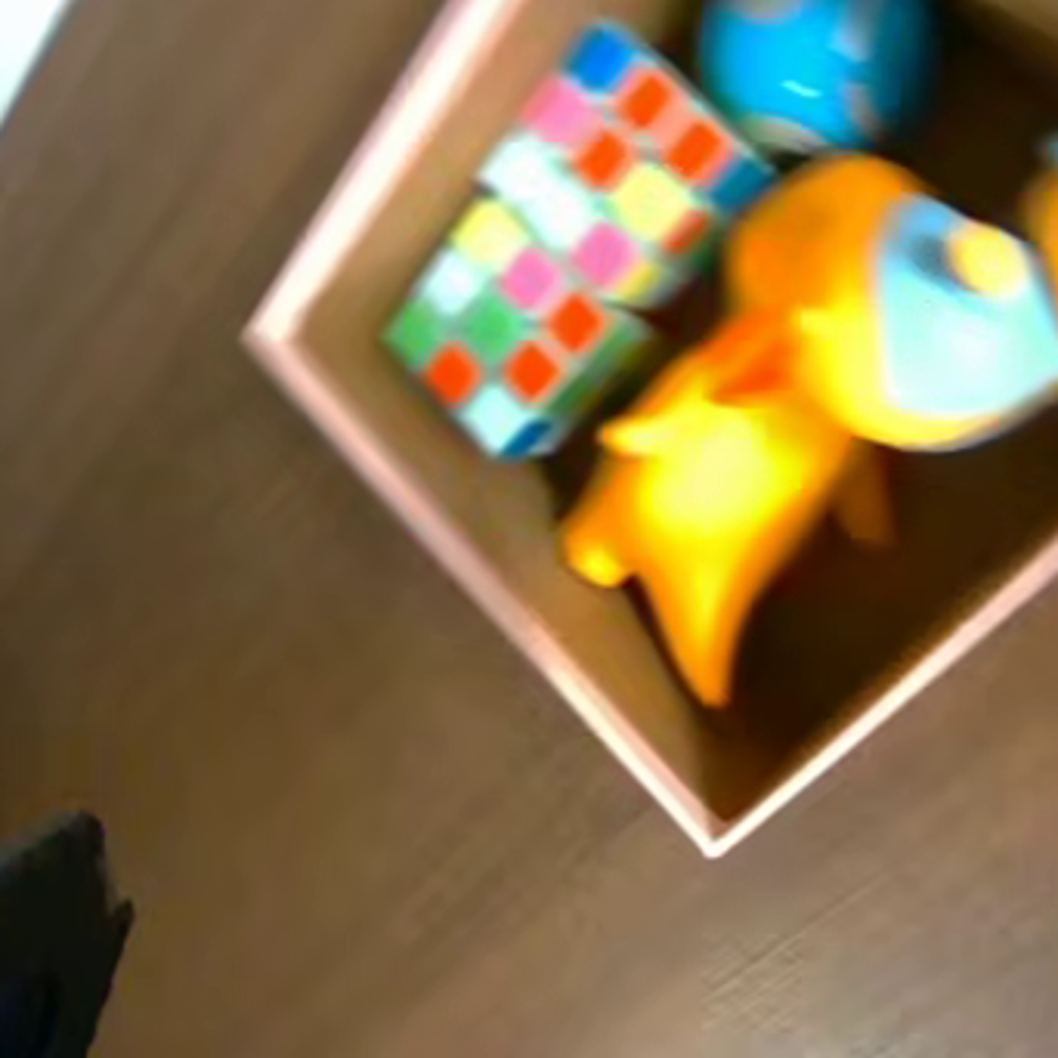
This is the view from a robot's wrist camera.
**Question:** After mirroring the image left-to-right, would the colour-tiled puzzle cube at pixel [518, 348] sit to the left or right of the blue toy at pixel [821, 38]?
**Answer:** right

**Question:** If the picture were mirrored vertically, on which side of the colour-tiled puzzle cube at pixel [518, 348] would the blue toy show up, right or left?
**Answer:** right

